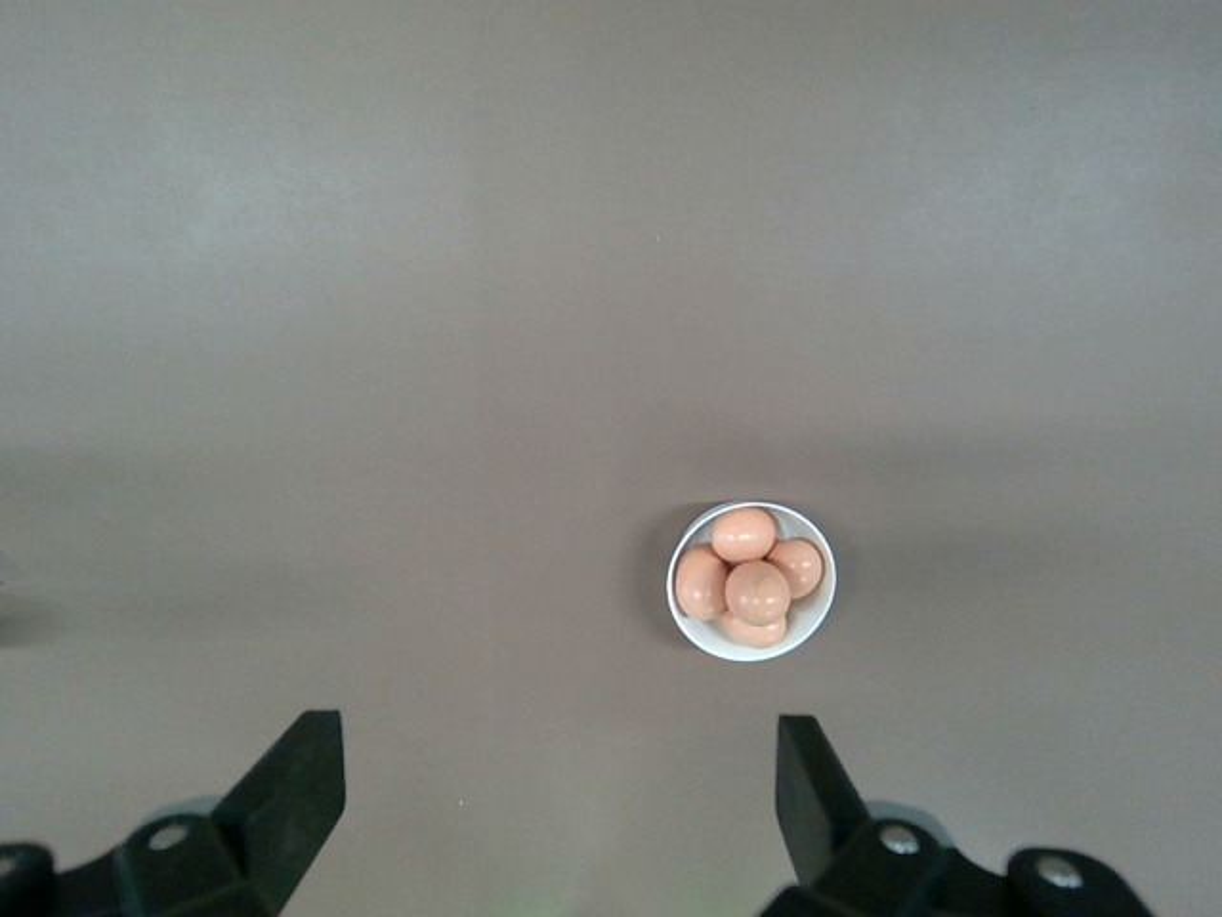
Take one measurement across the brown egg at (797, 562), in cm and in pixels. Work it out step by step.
True size ≈ 3.9 cm
Edges: (784, 541), (814, 589)
Size in pixels = √((814 − 784)² + (589 − 541)²) = 57 px
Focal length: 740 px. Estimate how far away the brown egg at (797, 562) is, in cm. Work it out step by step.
Distance = focal length × true size / size in pixels = 740 × 3.9 / 57 = 50.6 cm
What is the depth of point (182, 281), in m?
0.503
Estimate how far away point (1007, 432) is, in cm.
53.9
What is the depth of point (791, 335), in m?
0.521
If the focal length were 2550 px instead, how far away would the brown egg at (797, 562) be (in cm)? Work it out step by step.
Distance = focal length × true size / size in pixels = 2550 × 3.9 / 57 = 174.5 cm
